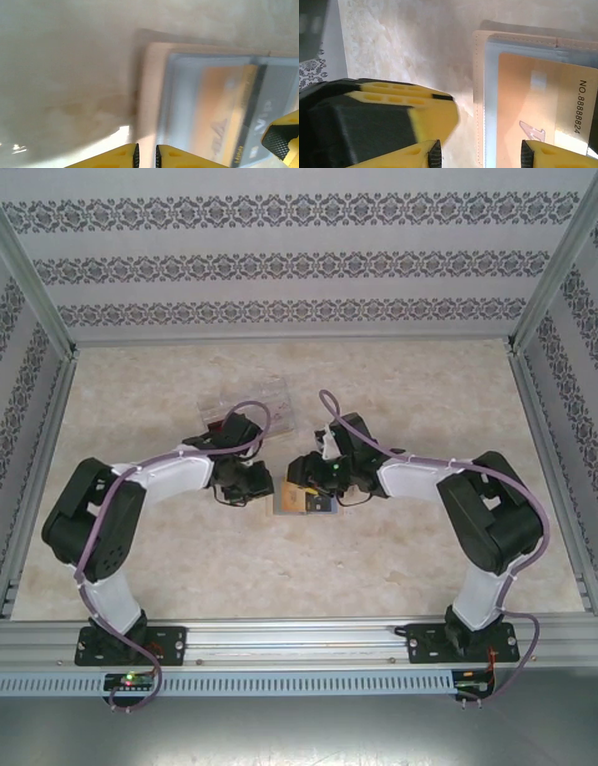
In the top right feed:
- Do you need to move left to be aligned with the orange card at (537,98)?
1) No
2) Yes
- 1)
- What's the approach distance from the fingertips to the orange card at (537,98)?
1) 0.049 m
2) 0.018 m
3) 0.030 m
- 3)
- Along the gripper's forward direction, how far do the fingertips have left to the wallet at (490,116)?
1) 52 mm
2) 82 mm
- 1)
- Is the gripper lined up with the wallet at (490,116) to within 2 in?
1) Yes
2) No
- 1)
